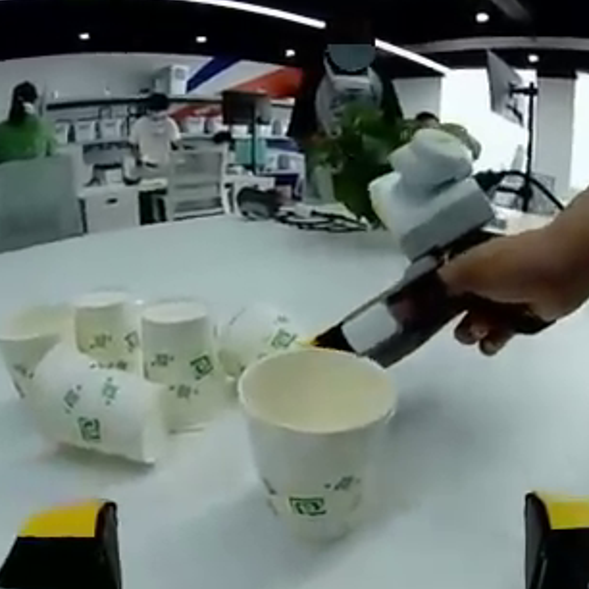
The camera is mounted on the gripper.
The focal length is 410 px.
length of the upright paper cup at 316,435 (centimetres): 8.9
